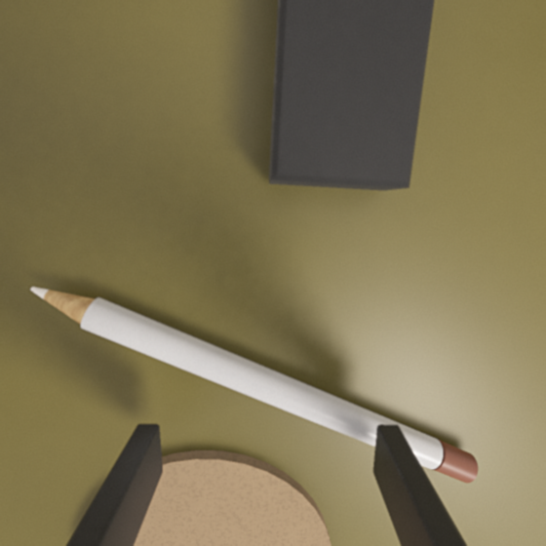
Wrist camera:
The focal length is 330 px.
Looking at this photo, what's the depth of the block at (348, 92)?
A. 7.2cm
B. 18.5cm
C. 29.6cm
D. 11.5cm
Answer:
A.
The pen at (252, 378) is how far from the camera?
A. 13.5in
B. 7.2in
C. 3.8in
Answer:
C.
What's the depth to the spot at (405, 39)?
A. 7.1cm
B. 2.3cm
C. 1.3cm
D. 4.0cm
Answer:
A.
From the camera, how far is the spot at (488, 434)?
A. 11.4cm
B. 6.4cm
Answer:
A.
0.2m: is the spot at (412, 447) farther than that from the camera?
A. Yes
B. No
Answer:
B.
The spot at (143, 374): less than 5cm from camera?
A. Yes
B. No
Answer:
B.
